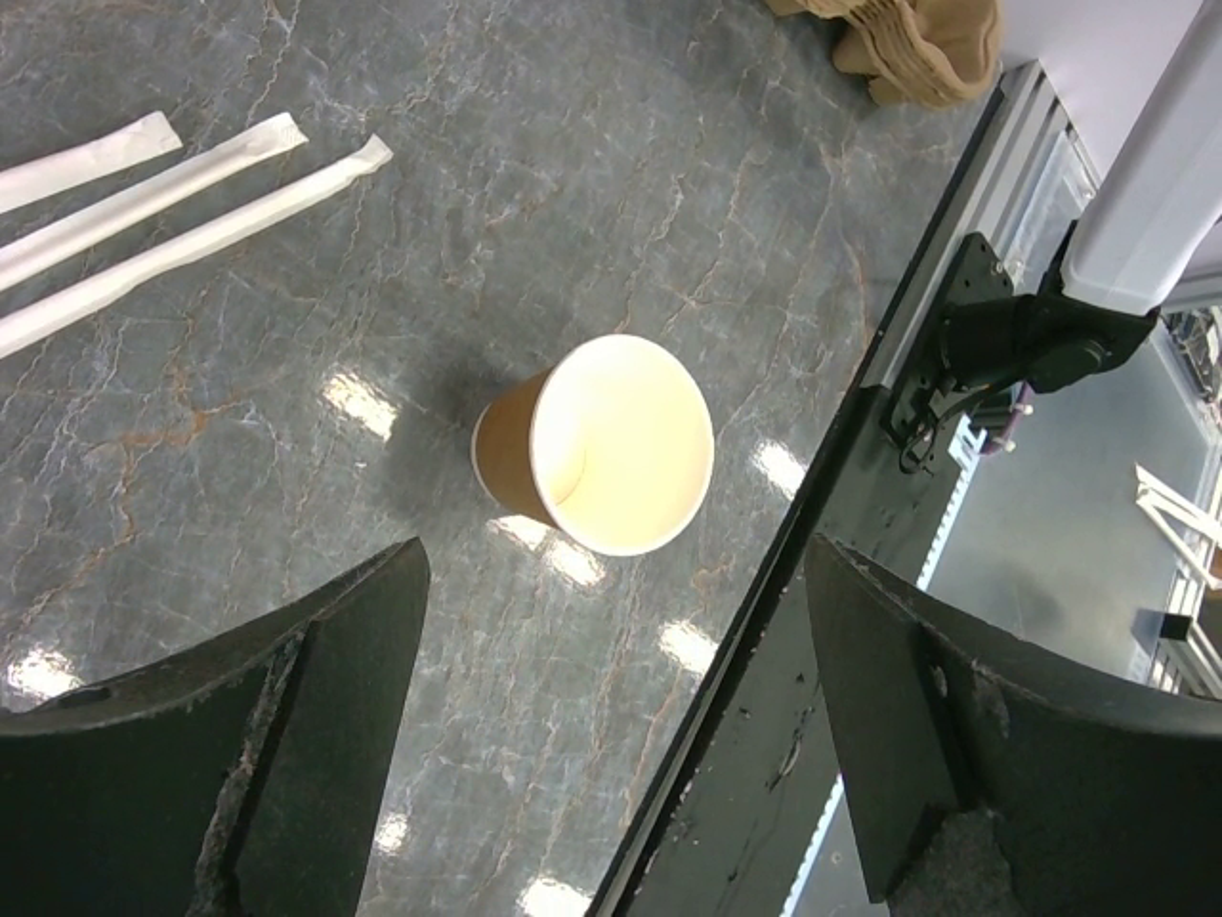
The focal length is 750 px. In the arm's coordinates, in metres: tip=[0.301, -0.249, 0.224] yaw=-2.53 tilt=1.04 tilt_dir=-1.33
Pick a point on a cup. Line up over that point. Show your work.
Cup: at (596, 449)
Spot straight below the gripper: (361, 527)
Error right in the picture ≈ 0.112 m
Error up in the picture ≈ 0.038 m
Picture right, in the arm's axes = (cos(yaw), sin(yaw)) = (cos(-2.53), sin(-2.53)) = (-0.819, -0.574)
Picture up, in the arm's axes = (-sin(yaw), cos(yaw)) = (0.574, -0.819)
Move = error right * picture right + error up * picture up = 0.112 * (-0.819, -0.574) + 0.038 * (0.574, -0.819) = (-0.070, -0.095) m
New position = tip + move = (0.301, -0.249) + (-0.070, -0.095) = (0.231, -0.344) m
Length of the move = sqrt((-0.070)^2 + (-0.095)^2) = 0.118 m
Lined up already (within 0.02 m)? 0.118 >= 0.02, so no
